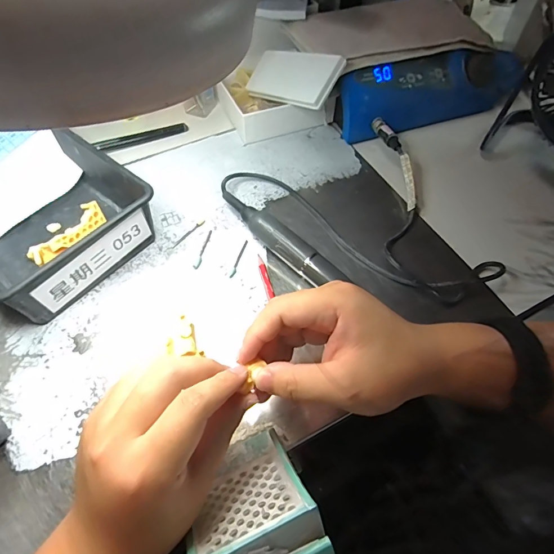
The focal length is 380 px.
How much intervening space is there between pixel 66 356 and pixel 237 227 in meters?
0.199

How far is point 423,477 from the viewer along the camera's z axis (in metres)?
0.440

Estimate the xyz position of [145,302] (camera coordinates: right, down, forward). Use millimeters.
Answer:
(-122, 24, 352)

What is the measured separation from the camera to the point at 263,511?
227 millimetres

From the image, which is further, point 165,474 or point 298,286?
point 298,286

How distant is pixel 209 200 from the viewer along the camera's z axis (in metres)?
0.426

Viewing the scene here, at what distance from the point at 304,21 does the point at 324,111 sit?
124 mm

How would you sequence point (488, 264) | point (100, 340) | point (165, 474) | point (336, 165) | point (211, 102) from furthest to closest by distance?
1. point (211, 102)
2. point (336, 165)
3. point (488, 264)
4. point (100, 340)
5. point (165, 474)

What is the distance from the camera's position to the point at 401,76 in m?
0.459

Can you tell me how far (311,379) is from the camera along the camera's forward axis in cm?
22.8

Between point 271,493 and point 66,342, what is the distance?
21.9 cm

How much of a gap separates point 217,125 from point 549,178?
0.418 m

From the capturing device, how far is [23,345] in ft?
1.086

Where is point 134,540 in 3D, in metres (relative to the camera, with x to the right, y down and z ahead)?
(-0.072, 0.133, 0.192)

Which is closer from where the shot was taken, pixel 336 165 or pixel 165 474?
pixel 165 474

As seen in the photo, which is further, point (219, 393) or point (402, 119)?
point (402, 119)

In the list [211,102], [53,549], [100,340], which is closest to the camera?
[53,549]

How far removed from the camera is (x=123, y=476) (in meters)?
0.186

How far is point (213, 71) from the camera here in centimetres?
14.3

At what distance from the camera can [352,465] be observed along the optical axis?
0.477m

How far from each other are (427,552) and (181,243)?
432 mm

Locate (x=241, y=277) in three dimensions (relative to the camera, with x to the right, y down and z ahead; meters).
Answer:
(-0.034, 0.001, 0.368)

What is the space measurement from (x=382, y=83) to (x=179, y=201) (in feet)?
0.916
